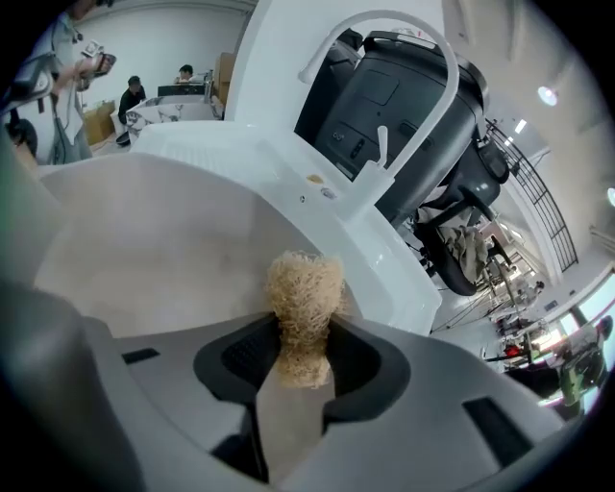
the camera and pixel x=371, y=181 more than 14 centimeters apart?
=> Yes
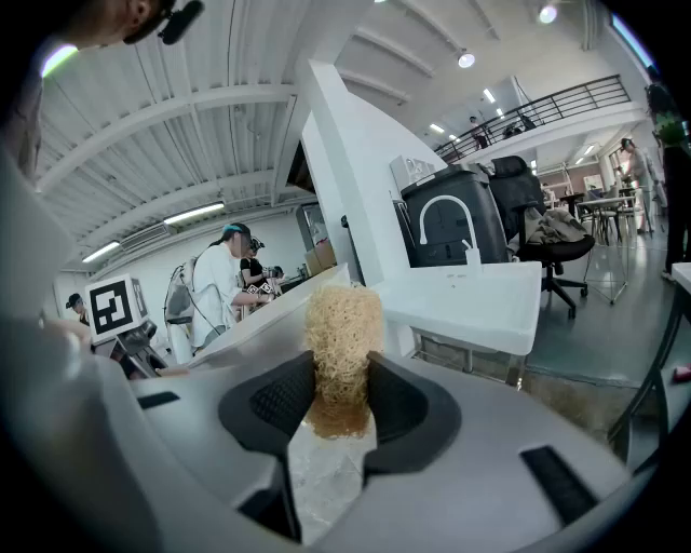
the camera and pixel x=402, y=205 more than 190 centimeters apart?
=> No
